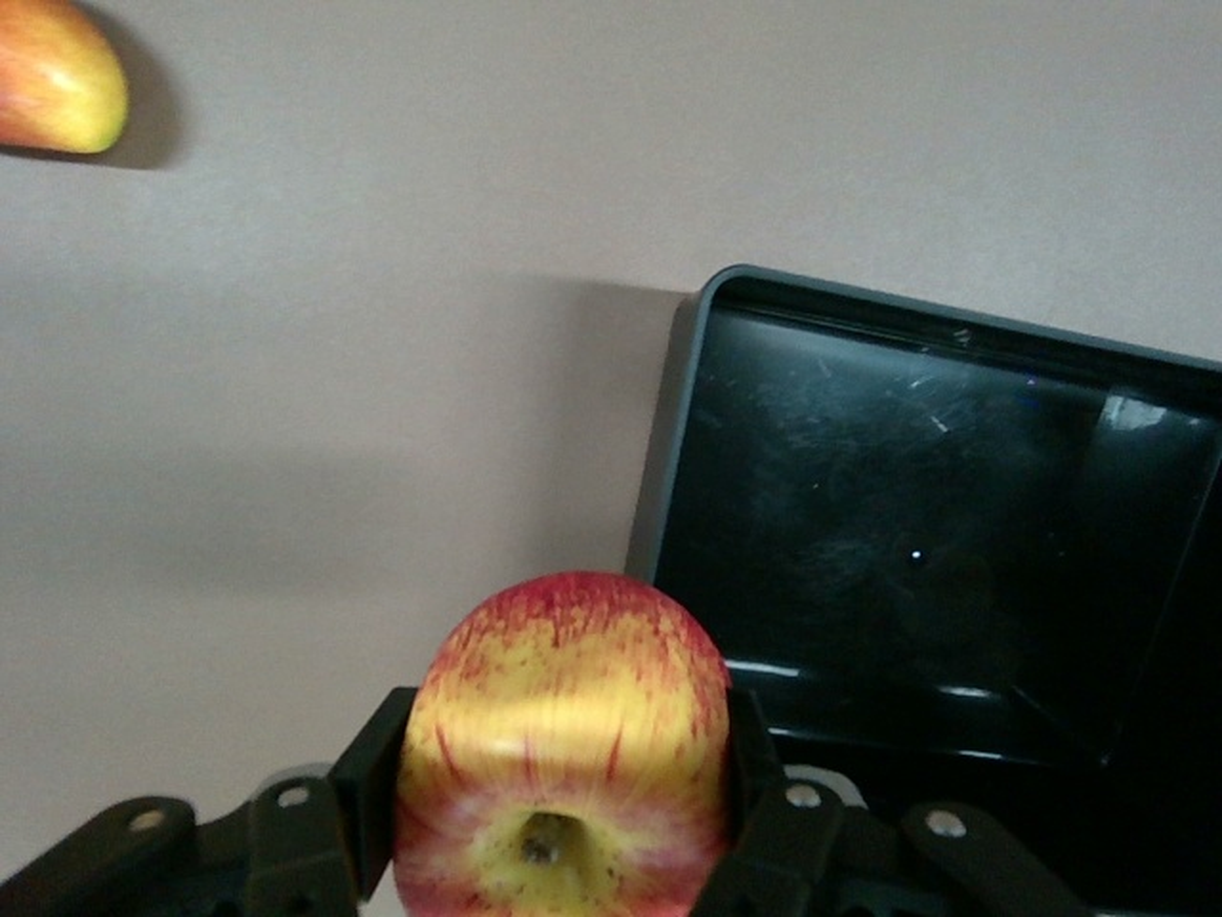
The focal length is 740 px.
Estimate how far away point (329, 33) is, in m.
0.311
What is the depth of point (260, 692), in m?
0.379
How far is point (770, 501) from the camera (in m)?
0.373
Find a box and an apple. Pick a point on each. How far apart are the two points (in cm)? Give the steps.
Box: pixel (936, 520), depth: about 38.2 cm
Apple: pixel (562, 765), depth: about 11.6 cm
Difference across the image: about 17.5 cm
Depth difference = 38.2 - 11.6 = 26.6 cm
Total distance = sqrt(difference across the image^2 + depth difference^2) = sqrt(17.5^2 + 26.6^2) = 31.8 cm
